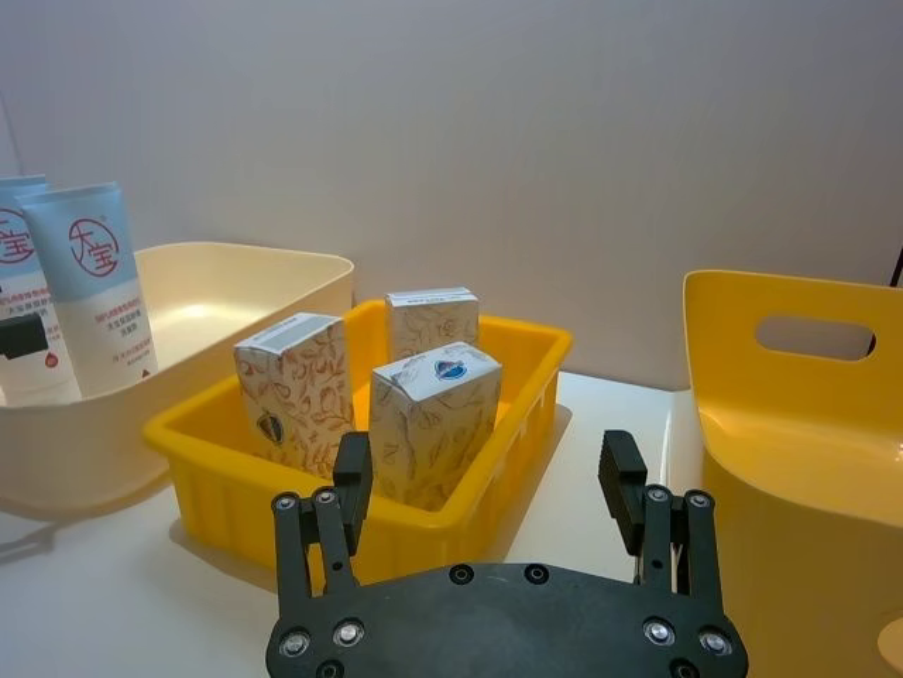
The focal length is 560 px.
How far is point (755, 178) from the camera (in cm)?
41.3
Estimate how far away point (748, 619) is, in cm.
20.5
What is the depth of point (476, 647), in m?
0.106
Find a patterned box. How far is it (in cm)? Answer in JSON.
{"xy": [292, 366], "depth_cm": 30.8}
